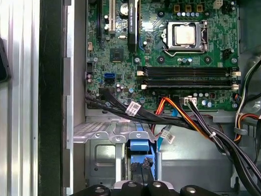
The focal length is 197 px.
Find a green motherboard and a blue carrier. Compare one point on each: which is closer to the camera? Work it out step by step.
Green motherboard: pixel (168, 38), depth ≈ 31.2 cm
Blue carrier: pixel (141, 157), depth ≈ 17.3 cm
Depths: 17.3 < 31.2
Closer to the camera: blue carrier
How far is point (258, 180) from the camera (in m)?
0.241
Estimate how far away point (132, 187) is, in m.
0.111
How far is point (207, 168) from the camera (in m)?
0.329
